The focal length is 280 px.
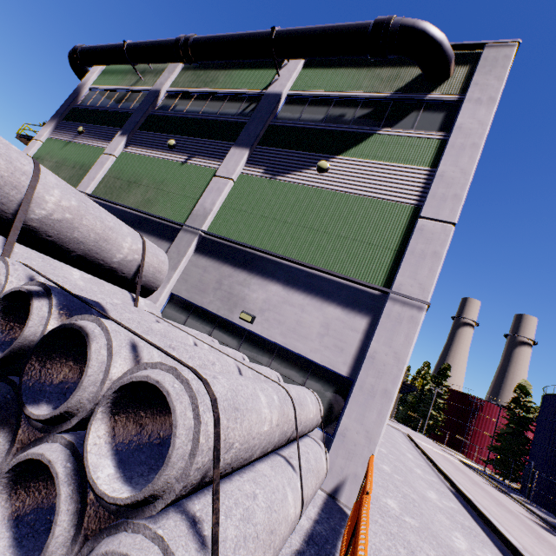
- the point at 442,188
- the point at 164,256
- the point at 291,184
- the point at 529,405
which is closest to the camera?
the point at 442,188

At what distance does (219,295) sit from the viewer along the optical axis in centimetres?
948

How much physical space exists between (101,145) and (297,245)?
554 inches

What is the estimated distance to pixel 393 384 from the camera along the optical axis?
6.73 meters

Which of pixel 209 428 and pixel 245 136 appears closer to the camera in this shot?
pixel 209 428

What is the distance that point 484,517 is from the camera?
38.0 ft

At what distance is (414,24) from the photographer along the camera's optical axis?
925cm

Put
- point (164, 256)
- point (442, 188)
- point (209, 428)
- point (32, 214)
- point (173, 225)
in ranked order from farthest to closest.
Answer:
point (173, 225) → point (164, 256) → point (442, 188) → point (32, 214) → point (209, 428)

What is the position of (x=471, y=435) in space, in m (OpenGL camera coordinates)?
(39.87, -32.52, -57.34)

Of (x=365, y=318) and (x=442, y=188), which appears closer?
(x=365, y=318)

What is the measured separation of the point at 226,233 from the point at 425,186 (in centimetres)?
689

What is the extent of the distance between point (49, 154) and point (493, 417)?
7924 cm

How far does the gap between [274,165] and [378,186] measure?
4.15m

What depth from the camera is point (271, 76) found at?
43.9 feet

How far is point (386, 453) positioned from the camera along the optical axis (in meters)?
15.4

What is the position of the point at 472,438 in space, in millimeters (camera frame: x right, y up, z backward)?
(39855, -32900, -57062)

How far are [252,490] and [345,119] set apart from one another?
39.7 feet

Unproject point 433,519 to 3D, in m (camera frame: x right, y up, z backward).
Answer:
(5.05, -7.87, -9.05)

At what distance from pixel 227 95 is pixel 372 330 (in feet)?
44.3

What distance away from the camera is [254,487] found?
119 inches

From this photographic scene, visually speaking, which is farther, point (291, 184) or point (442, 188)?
point (291, 184)

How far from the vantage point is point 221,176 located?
11.5 meters

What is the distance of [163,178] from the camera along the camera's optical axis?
508 inches
